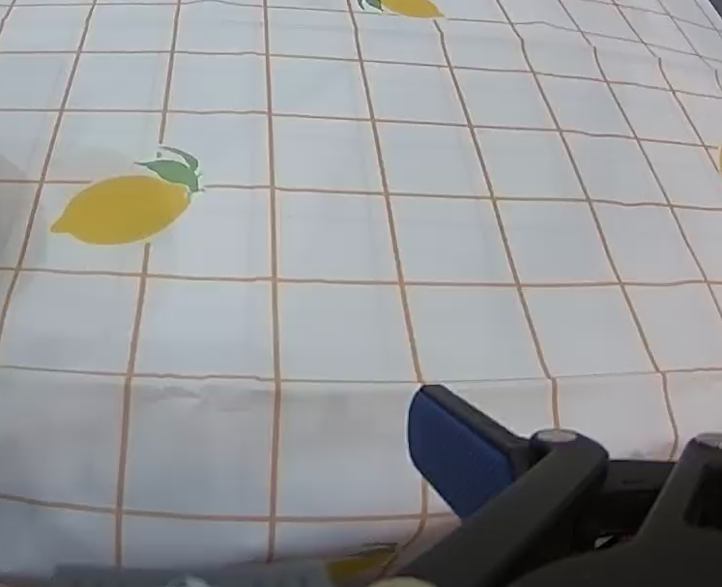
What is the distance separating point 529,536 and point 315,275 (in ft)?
0.69

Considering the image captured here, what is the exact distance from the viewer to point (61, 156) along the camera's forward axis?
0.958 feet

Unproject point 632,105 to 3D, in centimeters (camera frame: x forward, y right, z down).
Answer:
(38.5, 15.9, -10.1)

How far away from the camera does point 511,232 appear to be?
0.31 m

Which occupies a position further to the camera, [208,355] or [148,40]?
[148,40]

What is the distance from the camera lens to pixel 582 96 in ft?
1.25

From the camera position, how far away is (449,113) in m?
0.35

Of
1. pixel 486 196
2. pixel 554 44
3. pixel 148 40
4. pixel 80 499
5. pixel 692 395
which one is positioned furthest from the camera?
pixel 554 44

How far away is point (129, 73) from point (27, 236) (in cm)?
11.2

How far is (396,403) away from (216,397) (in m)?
0.06

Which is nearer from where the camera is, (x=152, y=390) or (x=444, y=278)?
(x=152, y=390)

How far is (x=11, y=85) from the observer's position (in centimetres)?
31.5

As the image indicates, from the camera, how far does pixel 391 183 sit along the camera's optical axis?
314 mm

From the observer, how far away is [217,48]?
1.160ft

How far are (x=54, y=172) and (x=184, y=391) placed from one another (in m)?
0.12

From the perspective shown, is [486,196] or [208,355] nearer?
[208,355]

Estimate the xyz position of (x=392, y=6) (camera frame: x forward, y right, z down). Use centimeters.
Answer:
(40.4, 2.4, -16.7)

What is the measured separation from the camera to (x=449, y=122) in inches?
13.63

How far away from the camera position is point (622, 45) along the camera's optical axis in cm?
42.4

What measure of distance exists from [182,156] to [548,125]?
186mm

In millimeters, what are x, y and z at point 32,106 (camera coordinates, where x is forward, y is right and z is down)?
(309, -153, -88)

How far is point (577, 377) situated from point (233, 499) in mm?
134

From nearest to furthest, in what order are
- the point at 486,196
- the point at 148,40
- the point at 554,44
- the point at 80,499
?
the point at 80,499 → the point at 486,196 → the point at 148,40 → the point at 554,44
